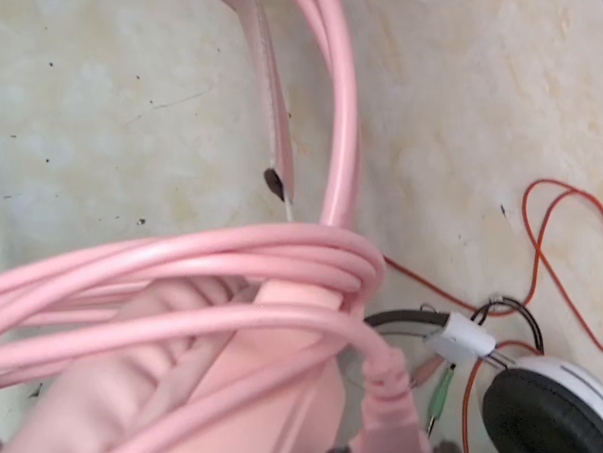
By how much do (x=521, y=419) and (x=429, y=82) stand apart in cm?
27.0

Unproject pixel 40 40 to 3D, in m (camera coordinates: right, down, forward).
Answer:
(-0.156, -0.109, 0.342)

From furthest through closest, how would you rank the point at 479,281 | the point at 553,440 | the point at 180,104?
the point at 479,281
the point at 180,104
the point at 553,440

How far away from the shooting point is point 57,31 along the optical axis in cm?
34.7

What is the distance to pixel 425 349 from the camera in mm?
377

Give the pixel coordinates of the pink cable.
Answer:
(79, 291)

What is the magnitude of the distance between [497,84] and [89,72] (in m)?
0.353

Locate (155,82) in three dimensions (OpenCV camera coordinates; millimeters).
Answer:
(-93, -92, 360)

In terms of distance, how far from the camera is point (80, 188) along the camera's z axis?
32.9cm

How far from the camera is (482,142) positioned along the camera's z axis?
449mm

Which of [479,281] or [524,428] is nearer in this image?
[524,428]

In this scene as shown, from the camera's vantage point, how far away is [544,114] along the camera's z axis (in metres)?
0.489

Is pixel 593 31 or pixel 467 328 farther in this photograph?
pixel 593 31

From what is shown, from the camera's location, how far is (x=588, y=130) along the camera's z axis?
0.508 meters

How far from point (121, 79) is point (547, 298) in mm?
373

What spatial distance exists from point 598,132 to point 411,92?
9.69 inches

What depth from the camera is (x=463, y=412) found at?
375 millimetres

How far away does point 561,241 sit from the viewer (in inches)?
17.82
